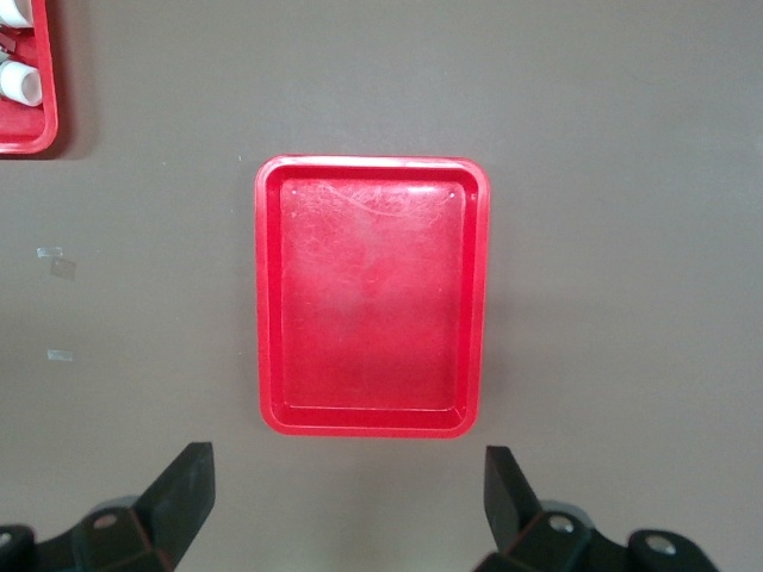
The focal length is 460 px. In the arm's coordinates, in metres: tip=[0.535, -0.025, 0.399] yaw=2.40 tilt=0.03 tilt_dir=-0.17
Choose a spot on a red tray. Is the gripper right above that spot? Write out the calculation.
Red tray: at (372, 249)
Spot straight below the gripper: (379, 293)
Offset right in the image ≈ -0.007 m
Offset up in the image ≈ 0.053 m
Image right, in the arm's axes = (cos(yaw), sin(yaw)) = (cos(2.40), sin(2.40)) = (-0.737, 0.675)
Image up, in the arm's axes = (-sin(yaw), cos(yaw)) = (-0.675, -0.737)
Move = offset right × image right + offset up × image up = -0.007 × (-0.737, 0.675) + 0.053 × (-0.675, -0.737) = (-0.031, -0.044) m
Goal = tip + move = (0.535, -0.025) + (-0.031, -0.044) = (0.504, -0.069) m
Length of the move = √((-0.031)² + (-0.044)²) = 0.054 m
Lined up (within 0.02 m)? 0.054 ≥ 0.02, so no
